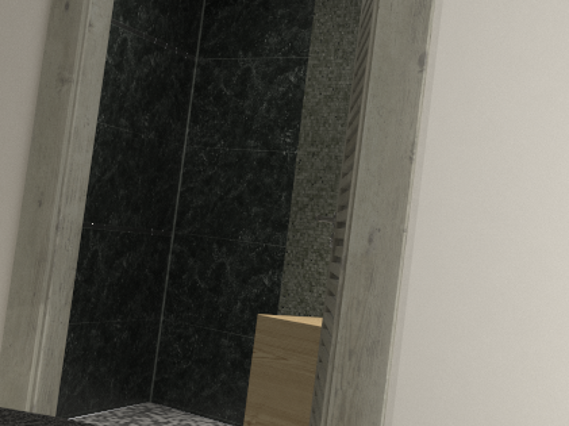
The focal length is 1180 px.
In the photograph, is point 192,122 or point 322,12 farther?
point 192,122

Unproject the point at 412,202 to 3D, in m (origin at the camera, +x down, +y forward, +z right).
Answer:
(-0.03, 3.56, 0.39)

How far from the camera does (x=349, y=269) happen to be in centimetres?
363

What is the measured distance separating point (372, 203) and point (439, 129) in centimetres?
31

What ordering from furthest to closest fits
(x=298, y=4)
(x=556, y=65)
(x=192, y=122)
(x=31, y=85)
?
(x=192, y=122), (x=298, y=4), (x=31, y=85), (x=556, y=65)

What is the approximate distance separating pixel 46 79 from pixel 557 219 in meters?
1.93

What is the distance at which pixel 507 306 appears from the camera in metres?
3.44

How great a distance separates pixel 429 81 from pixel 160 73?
151 inches

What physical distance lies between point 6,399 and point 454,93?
193 cm

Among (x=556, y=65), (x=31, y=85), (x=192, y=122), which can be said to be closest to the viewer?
(x=556, y=65)

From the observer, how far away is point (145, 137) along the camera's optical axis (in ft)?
23.3

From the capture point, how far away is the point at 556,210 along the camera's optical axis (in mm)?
3410

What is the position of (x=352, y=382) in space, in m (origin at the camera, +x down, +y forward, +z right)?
(0.51, 3.60, 0.21)

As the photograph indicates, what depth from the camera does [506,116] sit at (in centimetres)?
348

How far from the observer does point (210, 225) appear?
24.1 feet

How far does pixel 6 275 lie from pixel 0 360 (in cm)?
30

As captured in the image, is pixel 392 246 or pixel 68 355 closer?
pixel 392 246

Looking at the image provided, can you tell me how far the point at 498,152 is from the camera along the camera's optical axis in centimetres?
348

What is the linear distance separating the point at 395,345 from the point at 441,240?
0.35m

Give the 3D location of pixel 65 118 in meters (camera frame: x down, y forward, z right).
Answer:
(-0.33, 4.23, -0.76)

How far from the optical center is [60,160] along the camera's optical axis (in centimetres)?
422

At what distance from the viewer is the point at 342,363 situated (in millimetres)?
3619

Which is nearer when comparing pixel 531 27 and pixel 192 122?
pixel 531 27
